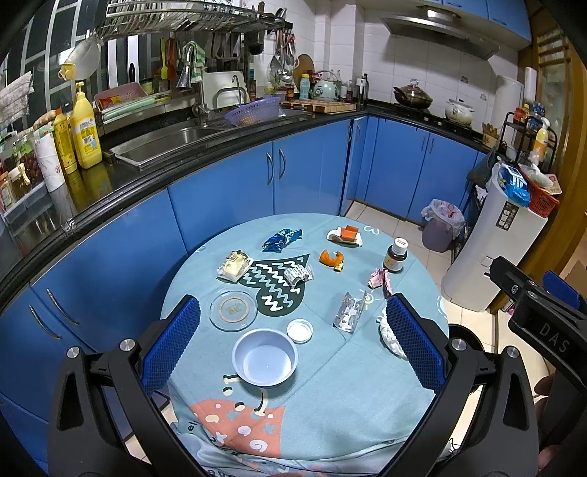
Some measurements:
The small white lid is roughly 4 cm across.
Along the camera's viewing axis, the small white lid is 35 cm out.
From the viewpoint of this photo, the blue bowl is 30 cm away.
